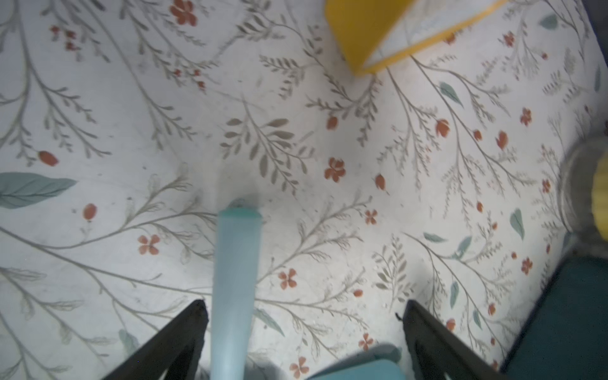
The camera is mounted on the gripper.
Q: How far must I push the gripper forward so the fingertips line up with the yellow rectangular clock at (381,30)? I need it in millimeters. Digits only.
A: 62
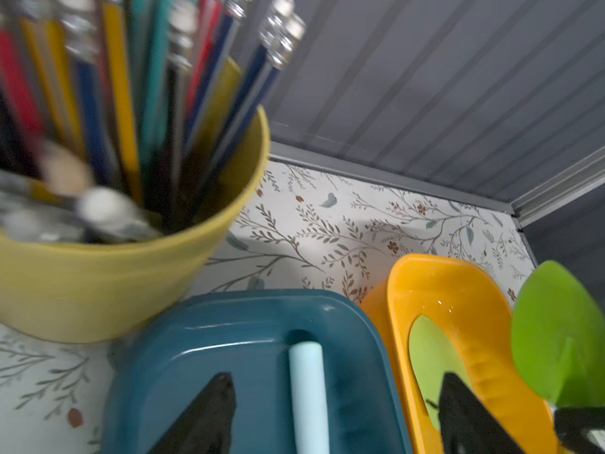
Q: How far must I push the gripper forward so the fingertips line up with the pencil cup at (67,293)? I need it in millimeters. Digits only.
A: 23
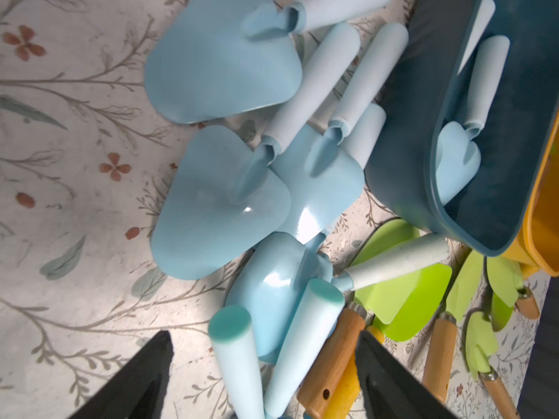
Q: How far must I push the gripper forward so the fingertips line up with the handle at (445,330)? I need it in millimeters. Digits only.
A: 123
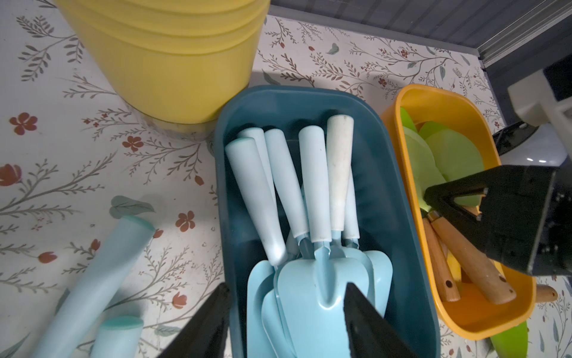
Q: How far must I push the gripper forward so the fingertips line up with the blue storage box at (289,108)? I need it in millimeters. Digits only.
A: 129
